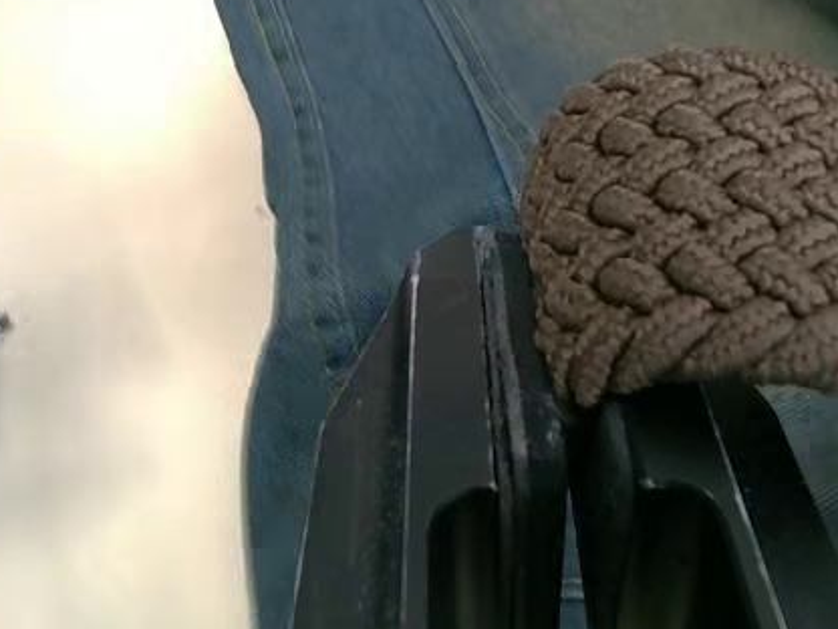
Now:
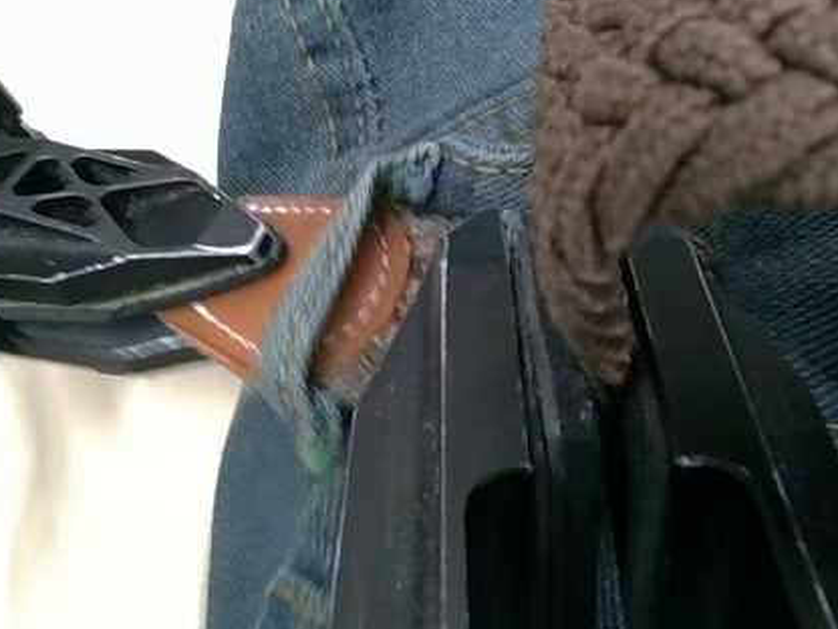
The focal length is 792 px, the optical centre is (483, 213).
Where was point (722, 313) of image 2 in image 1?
on the gripper
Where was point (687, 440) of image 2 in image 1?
on the gripper
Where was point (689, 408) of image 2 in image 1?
on the gripper
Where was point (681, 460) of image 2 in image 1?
on the gripper
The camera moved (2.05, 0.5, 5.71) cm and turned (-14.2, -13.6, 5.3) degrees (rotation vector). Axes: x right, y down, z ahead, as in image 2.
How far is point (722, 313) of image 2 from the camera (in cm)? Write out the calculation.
Match in image 1: it moves with the camera, so can't triangulate
Depth by eye ~ 7.1 cm
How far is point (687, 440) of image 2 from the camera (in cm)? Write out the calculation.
Match in image 1: it moves with the camera, so can't triangulate
Depth by eye ~ 5.8 cm
